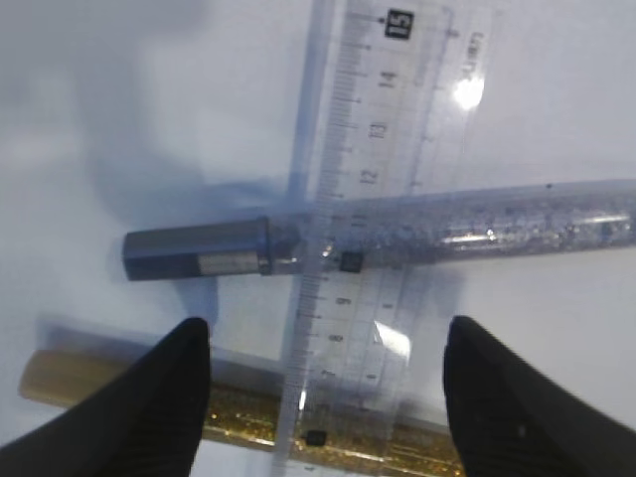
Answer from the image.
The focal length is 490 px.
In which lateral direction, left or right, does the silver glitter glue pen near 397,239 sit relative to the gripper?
right
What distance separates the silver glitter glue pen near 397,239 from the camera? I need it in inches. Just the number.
4.4
